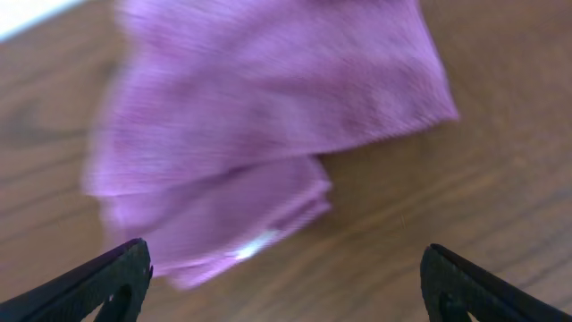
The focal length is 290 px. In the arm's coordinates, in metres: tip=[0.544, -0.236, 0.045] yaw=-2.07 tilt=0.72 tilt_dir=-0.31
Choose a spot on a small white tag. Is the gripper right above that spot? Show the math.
Small white tag: pixel (251, 249)
Spot straight below the gripper: (298, 259)
Offset right in the image ~ -0.024 m
Offset up in the image ~ 0.004 m
Image right, in the arm's axes = (cos(yaw), sin(yaw)) = (cos(-2.07), sin(-2.07)) = (-0.479, -0.878)
Image up, in the arm's axes = (-sin(yaw), cos(yaw)) = (0.878, -0.479)
Move = offset right * image right + offset up * image up = -0.024 * (-0.479, -0.878) + 0.004 * (0.878, -0.479) = (0.015, 0.019) m
Target = tip + move = (0.544, -0.236) + (0.015, 0.019) = (0.559, -0.217) m
Distance to move = sqrt(0.015**2 + 0.019**2) = 0.024 m
Lined up (within 0.02 m)? 0.024 >= 0.02, so no
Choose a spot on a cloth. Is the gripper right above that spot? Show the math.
Cloth: pixel (264, 83)
Spot straight below the gripper: (298, 259)
Offset right in the image ~ -0.019 m
Offset up in the image ~ 0.095 m
Image right, in the arm's axes = (cos(yaw), sin(yaw)) = (cos(-2.07), sin(-2.07)) = (-0.479, -0.878)
Image up, in the arm's axes = (-sin(yaw), cos(yaw)) = (0.878, -0.479)
Move = offset right * image right + offset up * image up = -0.019 * (-0.479, -0.878) + 0.095 * (0.878, -0.479) = (0.093, -0.029) m
Target = tip + move = (0.544, -0.236) + (0.093, -0.029) = (0.637, -0.265) m
Distance to move = sqrt(0.093**2 + (-0.029)**2) = 0.097 m
Lined up (within 0.02 m)? 0.097 >= 0.02, so no
